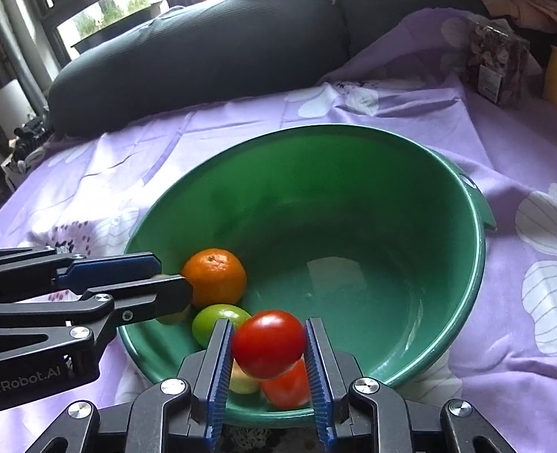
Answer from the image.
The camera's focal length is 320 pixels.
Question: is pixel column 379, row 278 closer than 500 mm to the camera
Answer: Yep

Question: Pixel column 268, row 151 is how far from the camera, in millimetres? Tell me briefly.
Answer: Close to 244 mm.

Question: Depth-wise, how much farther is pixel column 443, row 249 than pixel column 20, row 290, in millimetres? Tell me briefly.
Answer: 50 mm behind.

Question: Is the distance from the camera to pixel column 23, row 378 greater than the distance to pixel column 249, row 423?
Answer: Nope

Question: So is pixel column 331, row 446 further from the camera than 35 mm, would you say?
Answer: Yep

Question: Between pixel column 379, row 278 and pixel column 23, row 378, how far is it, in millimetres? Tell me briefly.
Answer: I get 209 mm.

